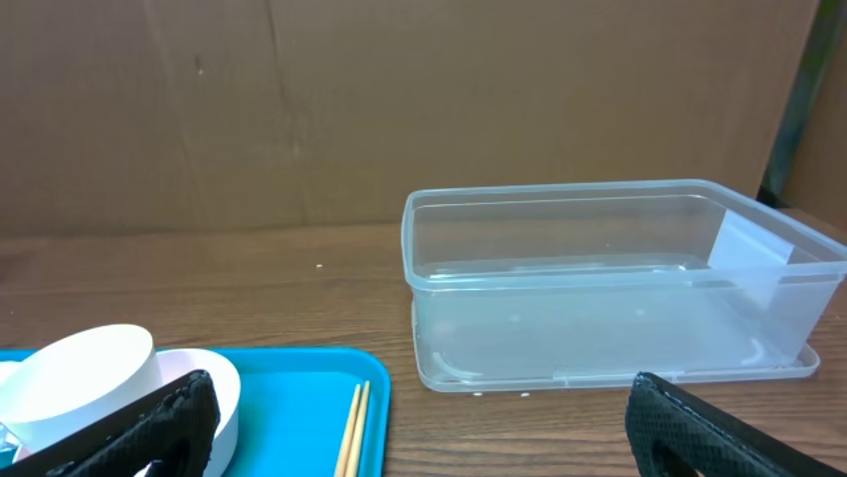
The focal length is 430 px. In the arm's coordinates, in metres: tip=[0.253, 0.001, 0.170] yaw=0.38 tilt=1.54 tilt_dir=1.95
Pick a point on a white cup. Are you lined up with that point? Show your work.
White cup: pixel (86, 375)
Where the gripper would land if it went straight down: below the picture
Gap right in the picture ≈ -0.194 m
Gap up in the picture ≈ 0.110 m
Picture right, in the arm's axes = (cos(yaw), sin(yaw)) = (cos(0.38), sin(0.38)) = (0.929, 0.371)
Picture up, in the arm's axes = (-sin(yaw), cos(yaw)) = (-0.371, 0.929)
Move = gap right * picture right + gap up * picture up = -0.194 * (0.929, 0.371) + 0.110 * (-0.371, 0.929) = (-0.221, 0.030) m
Target = tip + move = (0.253, 0.001) + (-0.221, 0.030) = (0.032, 0.031) m
Length of the move = sqrt((-0.221)^2 + 0.030^2) = 0.223 m
Lined up (within 0.02 m)? 0.223 >= 0.02, so no
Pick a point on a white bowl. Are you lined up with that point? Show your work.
White bowl: pixel (178, 362)
Where the gripper would land if it went straight down: below the picture
Gap right in the picture ≈ -0.179 m
Gap up in the picture ≈ 0.162 m
Picture right, in the arm's axes = (cos(yaw), sin(yaw)) = (cos(0.38), sin(0.38)) = (0.929, 0.371)
Picture up, in the arm's axes = (-sin(yaw), cos(yaw)) = (-0.371, 0.929)
Move = gap right * picture right + gap up * picture up = -0.179 * (0.929, 0.371) + 0.162 * (-0.371, 0.929) = (-0.226, 0.084) m
Target = tip + move = (0.253, 0.001) + (-0.226, 0.084) = (0.027, 0.085) m
Length of the move = sqrt((-0.226)^2 + 0.084^2) = 0.241 m
Lined up (within 0.02 m)? 0.241 >= 0.02, so no
